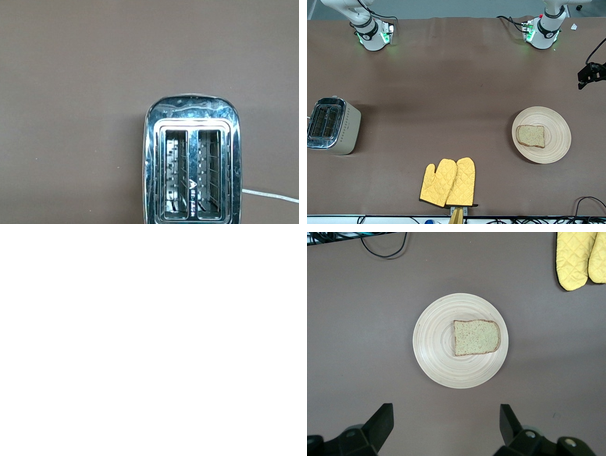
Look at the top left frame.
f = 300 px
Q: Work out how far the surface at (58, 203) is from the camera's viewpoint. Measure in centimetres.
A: 64.6 centimetres
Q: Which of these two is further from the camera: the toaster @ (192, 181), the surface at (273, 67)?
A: The surface at (273, 67)
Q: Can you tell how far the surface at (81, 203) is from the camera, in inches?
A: 25.4 inches
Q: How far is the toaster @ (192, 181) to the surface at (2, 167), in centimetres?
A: 43.4 centimetres
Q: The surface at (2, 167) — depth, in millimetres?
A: 659 millimetres
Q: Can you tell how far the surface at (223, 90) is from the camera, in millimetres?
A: 666 millimetres
